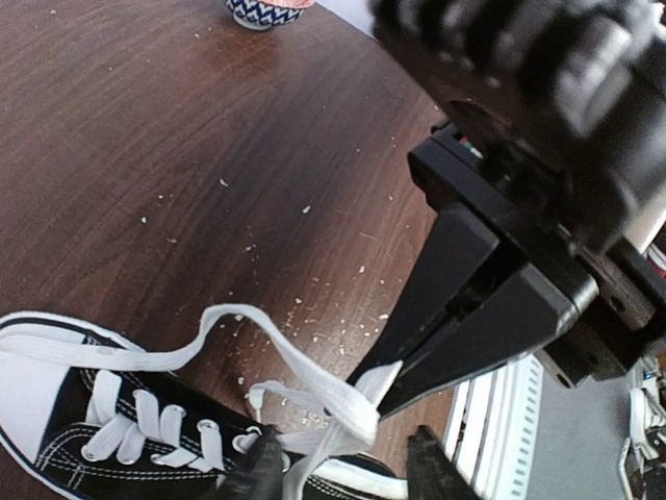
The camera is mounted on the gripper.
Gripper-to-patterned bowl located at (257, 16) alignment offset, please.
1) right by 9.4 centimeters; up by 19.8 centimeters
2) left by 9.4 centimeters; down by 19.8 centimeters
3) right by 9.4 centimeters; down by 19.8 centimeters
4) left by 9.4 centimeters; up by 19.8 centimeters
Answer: 4
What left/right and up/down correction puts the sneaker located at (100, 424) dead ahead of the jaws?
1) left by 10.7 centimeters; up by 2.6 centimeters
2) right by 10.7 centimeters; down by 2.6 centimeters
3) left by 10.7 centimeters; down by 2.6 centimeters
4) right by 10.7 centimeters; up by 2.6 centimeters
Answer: 3
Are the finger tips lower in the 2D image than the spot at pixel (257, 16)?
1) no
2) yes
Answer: 2
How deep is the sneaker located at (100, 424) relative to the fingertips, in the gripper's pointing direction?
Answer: 1.3 centimeters
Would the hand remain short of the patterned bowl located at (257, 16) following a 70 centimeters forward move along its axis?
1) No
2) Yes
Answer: 1
